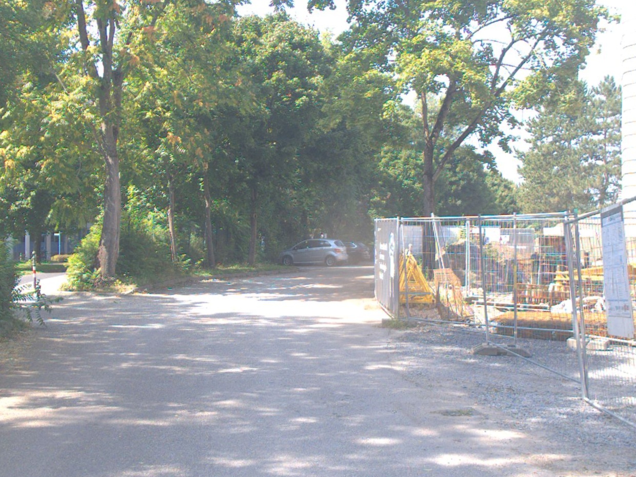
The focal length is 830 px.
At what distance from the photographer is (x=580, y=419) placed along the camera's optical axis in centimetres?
802

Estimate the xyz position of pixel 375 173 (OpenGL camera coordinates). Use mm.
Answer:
(4206, 4585, -61681)

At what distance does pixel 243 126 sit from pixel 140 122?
6.07m

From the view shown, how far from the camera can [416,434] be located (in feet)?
23.3

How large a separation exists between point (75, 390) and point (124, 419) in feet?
5.16

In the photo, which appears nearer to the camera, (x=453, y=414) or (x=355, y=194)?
(x=453, y=414)

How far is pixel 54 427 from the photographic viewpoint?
22.5ft

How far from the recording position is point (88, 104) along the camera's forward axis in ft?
77.4

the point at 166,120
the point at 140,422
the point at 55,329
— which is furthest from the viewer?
the point at 166,120

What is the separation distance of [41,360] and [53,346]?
1504mm

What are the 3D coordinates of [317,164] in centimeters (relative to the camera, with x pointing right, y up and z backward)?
(-4, 307, -3594)

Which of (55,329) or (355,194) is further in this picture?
(355,194)

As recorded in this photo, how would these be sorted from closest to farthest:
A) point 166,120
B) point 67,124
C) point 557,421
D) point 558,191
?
point 557,421
point 67,124
point 166,120
point 558,191

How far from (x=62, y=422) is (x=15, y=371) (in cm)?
291

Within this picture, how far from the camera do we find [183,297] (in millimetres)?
21789

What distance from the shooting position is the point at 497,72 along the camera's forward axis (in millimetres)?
22534

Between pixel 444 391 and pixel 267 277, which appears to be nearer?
pixel 444 391

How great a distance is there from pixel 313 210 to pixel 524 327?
39784 millimetres

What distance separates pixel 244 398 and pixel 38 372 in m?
2.75

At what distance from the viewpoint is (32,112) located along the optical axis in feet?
70.0

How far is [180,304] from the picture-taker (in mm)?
19539

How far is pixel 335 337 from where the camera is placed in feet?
46.0

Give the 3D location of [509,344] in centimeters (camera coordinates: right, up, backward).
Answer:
(285, -151, -1262)
